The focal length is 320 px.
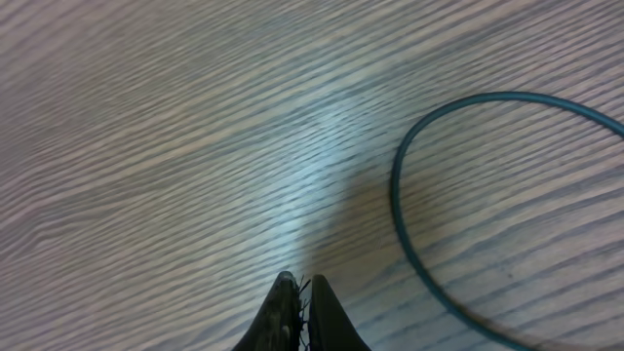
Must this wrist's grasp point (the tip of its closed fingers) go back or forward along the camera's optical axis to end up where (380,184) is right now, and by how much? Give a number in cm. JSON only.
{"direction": "forward", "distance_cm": 6.6}

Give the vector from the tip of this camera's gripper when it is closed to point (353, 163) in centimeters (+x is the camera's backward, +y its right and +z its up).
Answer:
(-6.8, 2.3, 4.0)

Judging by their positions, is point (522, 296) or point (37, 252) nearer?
point (522, 296)

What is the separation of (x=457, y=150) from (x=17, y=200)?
0.845ft

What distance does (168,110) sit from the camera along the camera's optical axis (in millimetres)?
179

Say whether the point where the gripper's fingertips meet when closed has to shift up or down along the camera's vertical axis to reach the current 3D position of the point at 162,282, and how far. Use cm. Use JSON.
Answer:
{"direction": "down", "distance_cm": 2.6}

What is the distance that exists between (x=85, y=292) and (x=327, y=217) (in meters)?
0.150

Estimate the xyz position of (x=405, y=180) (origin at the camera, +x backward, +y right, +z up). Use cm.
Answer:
(-15.9, 4.8, -0.4)

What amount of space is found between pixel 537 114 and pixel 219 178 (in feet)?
0.535

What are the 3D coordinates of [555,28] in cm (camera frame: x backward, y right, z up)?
(-15.0, 11.8, 6.9)

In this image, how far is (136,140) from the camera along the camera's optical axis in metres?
0.181

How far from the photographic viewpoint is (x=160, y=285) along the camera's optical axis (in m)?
0.178

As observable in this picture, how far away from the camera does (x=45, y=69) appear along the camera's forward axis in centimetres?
19.2

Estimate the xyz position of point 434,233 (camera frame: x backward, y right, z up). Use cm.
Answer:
(-15.6, 6.2, -3.0)

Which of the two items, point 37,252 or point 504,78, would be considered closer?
point 504,78

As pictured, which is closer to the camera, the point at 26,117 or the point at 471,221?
the point at 471,221

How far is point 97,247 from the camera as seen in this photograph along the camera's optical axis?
184 mm

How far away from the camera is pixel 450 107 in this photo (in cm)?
15.2

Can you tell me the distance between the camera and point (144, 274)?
17.9 centimetres

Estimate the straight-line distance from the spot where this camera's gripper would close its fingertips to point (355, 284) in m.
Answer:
0.074

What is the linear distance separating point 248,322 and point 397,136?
4.94 inches

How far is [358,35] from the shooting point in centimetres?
16.3

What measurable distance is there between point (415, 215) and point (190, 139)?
0.418 feet

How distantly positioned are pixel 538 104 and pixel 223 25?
167 mm

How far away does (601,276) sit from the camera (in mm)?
145
